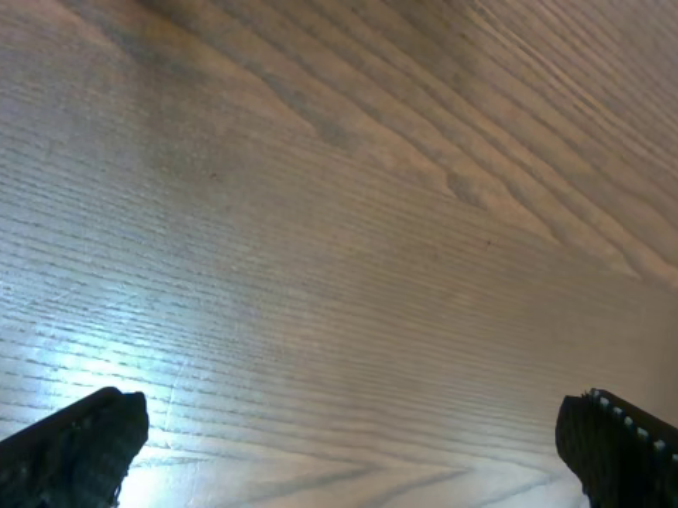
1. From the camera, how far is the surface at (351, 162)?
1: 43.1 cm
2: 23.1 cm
2
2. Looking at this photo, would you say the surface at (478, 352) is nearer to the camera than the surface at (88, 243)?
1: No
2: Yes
1
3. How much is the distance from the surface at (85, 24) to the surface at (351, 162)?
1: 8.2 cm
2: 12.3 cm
2
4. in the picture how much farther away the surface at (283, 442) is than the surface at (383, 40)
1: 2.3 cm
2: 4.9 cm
2
